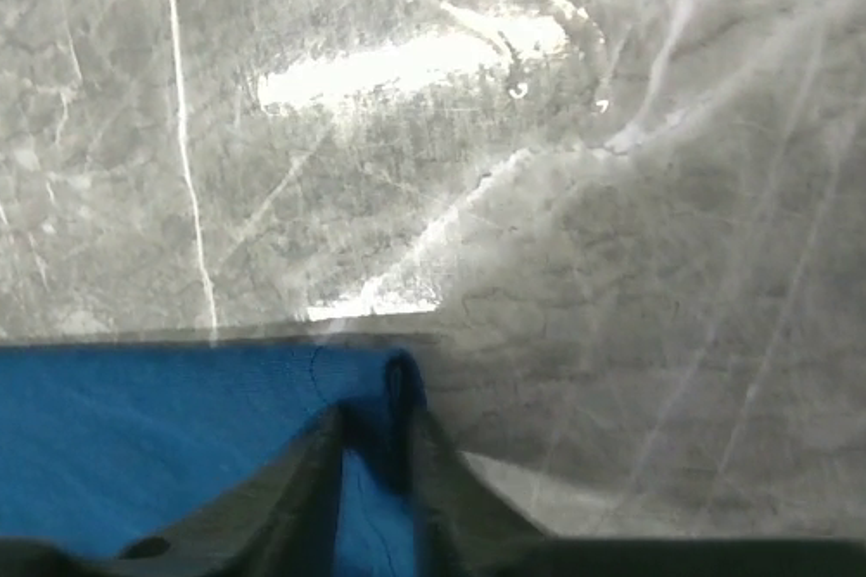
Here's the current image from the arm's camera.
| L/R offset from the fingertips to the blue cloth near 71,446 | left by 10.2 cm |
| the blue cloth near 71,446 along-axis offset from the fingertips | 3.2 cm |
